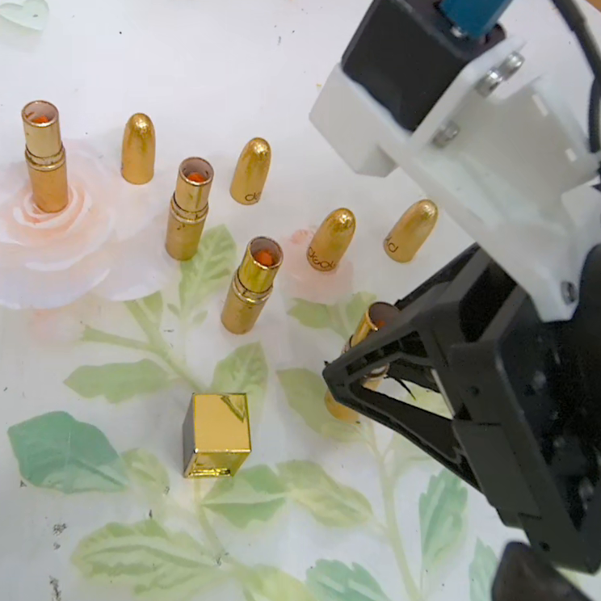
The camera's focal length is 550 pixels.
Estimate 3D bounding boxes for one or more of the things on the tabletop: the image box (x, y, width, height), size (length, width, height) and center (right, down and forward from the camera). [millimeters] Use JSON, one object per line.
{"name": "gold square lipstick cap", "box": [183, 393, 69, 85], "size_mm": [25, 21, 38], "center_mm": [-38, 56, 235]}
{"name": "gold bullet-shaped cap", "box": [306, 208, 50, 64], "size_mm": [19, 13, 36], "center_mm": [16, -30, 308]}
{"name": "gold bullet-shaped cap", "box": [121, 113, 35, 72], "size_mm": [14, 14, 37], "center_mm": [-92, -79, 299]}
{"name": "gold bullet-shaped cap", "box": [230, 137, 41, 67], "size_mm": [15, 14, 36], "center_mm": [-29, -69, 315]}

